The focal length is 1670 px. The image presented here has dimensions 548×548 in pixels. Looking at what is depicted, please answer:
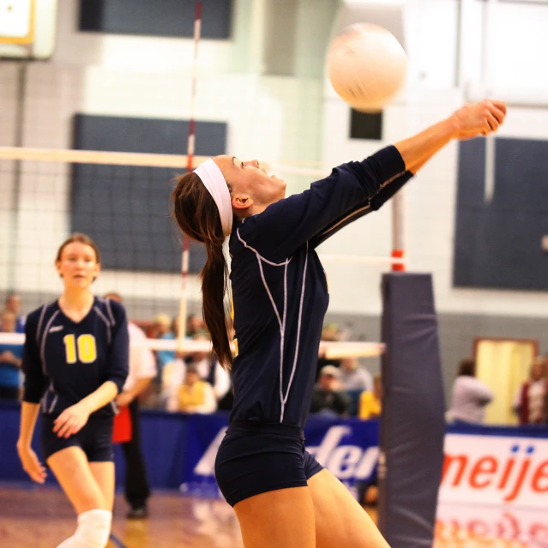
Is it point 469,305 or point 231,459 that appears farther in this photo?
point 469,305

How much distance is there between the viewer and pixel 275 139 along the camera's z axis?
73.4 ft

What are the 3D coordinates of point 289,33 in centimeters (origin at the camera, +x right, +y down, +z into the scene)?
(21, -326, 2275)

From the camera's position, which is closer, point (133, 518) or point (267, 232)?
point (267, 232)

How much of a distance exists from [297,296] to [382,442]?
463 centimetres

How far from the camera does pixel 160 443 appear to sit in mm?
14396

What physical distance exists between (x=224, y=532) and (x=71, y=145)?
11.9 meters

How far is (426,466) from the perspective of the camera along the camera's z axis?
338 inches

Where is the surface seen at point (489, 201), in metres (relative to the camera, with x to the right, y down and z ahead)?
(2.97, -1.00, 23.08)

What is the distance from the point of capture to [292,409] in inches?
162

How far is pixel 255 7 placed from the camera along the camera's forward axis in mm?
22747

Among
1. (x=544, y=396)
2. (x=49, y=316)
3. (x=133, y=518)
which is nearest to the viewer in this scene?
(x=49, y=316)

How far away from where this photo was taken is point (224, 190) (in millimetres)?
4297

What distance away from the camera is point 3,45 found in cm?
2156

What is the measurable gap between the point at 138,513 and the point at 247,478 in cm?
806

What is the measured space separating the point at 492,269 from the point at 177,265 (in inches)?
189

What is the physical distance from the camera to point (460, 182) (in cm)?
2299

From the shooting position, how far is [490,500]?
14539 mm

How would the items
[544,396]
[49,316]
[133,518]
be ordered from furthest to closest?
[544,396], [133,518], [49,316]

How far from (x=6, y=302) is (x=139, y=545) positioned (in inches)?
346

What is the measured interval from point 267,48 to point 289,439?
1897cm

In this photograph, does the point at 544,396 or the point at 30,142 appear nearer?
the point at 544,396

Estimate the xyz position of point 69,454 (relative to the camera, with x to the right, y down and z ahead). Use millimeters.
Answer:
(-805, 708, 6580)
